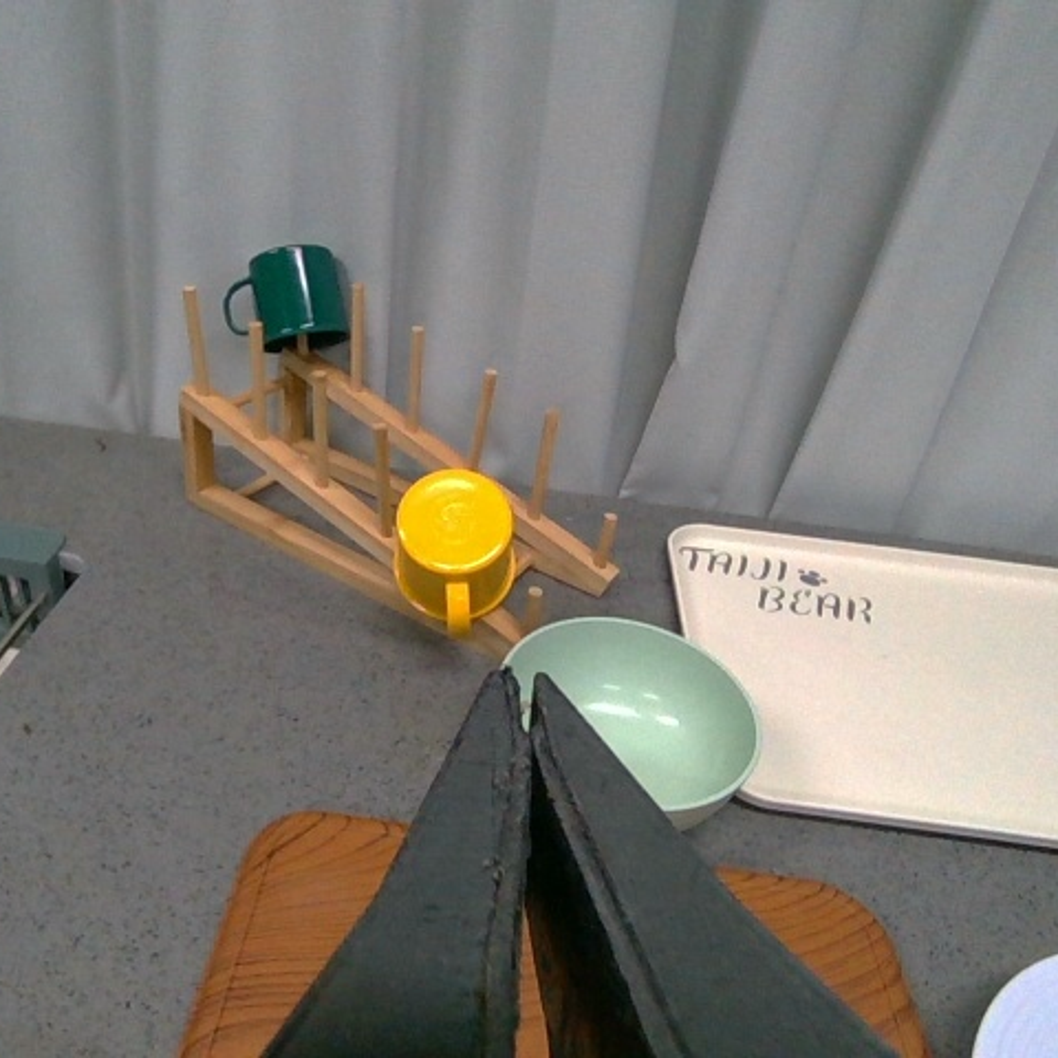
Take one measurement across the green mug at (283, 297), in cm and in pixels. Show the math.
Real span ≈ 7.2 cm
Opposite edges: (278, 248), (288, 345)
Apparent span = sqrt((288 - 278)^2 + (345 - 248)^2) = 98 px
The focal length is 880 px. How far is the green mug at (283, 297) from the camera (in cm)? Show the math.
Depth = focal length * real span / apparent span = 880 * 7.2 / 98 = 64.7 cm
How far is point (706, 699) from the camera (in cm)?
48.7
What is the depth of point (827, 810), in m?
0.47
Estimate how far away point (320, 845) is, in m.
0.43
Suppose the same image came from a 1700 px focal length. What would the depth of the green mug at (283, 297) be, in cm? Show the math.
Depth = focal length * real span / apparent span = 1700 * 7.2 / 98 = 124.9 cm
